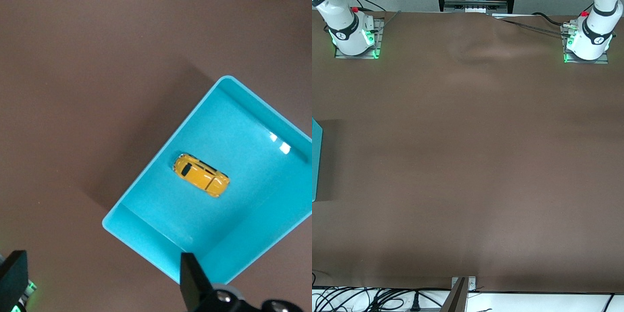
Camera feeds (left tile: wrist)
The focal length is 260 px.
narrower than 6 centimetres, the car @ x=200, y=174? Yes.
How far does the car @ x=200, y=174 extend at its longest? 105 millimetres.
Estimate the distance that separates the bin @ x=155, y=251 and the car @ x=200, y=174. 167 millimetres.
